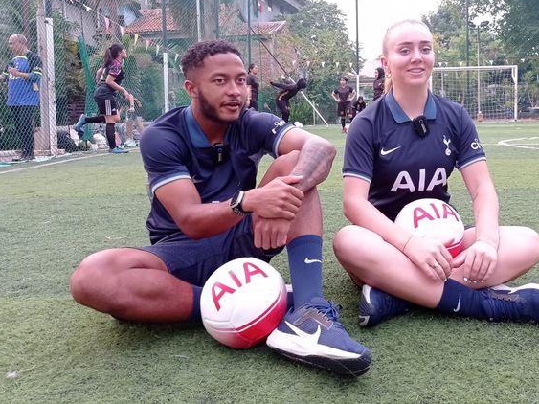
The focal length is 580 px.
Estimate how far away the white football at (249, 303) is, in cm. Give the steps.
Endpoints: (244, 257), (244, 348)
True span ≈ 31.8 cm
Span in the image = 348 - 257 = 91 px
Depth = focal length * true span / span in the image = 580 * 31.8 / 91 = 202.7 cm
